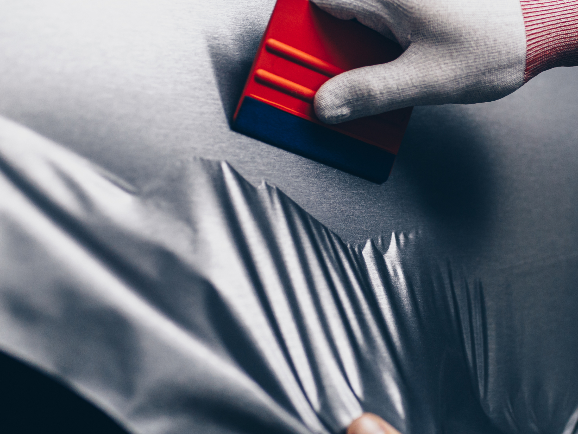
Camera-to-red plastic squeegee @ (297, 84) range (inches)? Answer: 19.5
Find the depth of the blue edge of squeegee @ (312, 141). Report lengths in inches. Answer: 19.8
how long is the thing, the blue edge of squeegee @ (312, 141)
Report lengths in inches. Answer: 3.6
Set the gripper width for the red plastic squeegee @ (297, 84): how wide is it (inches)? Answer: 3.8
the depth at the white knitted work glove @ (428, 26) (inches)? Answer: 20.5
